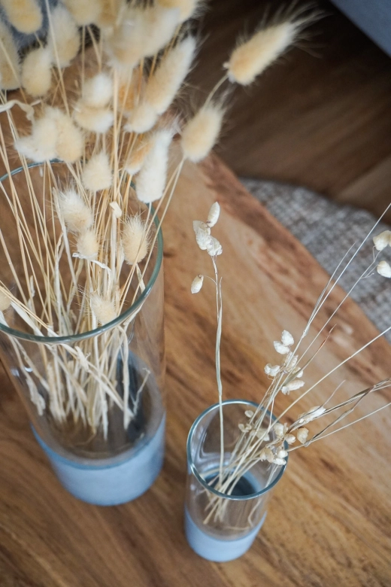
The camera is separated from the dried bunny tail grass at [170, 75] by 505 mm.
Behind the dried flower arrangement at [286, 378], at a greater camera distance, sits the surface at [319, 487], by 171 mm.
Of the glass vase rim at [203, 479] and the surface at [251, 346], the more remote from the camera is the surface at [251, 346].
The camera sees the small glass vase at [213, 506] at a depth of 681 mm.
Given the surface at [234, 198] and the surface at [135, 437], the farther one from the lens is the surface at [234, 198].
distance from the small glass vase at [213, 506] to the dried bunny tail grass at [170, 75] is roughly 331 mm
